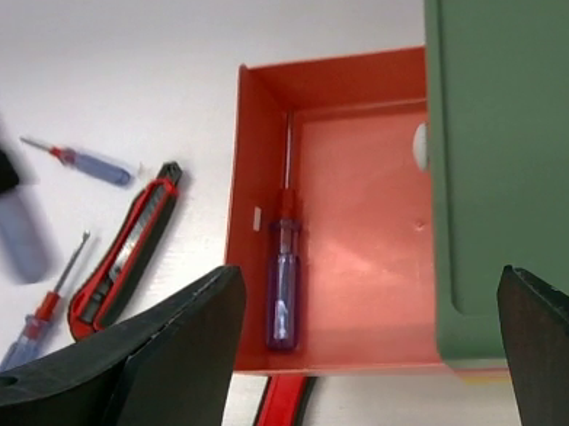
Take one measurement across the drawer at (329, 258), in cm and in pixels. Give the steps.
Real size ≈ 18.6 cm
Opposite edges: (319, 60), (335, 371)
Size in the image = √((335 − 319)² + (371 − 60)²) = 311 px
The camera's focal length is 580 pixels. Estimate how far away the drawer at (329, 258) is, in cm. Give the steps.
Distance = focal length × real size ÷ size in the image = 580 × 18.6 ÷ 311 = 34.7 cm
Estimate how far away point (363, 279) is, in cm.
35.1
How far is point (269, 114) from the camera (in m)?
0.377
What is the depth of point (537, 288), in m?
0.121
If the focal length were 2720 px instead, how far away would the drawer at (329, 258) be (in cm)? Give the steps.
Distance = focal length × real size ÷ size in the image = 2720 × 18.6 ÷ 311 = 162.7 cm
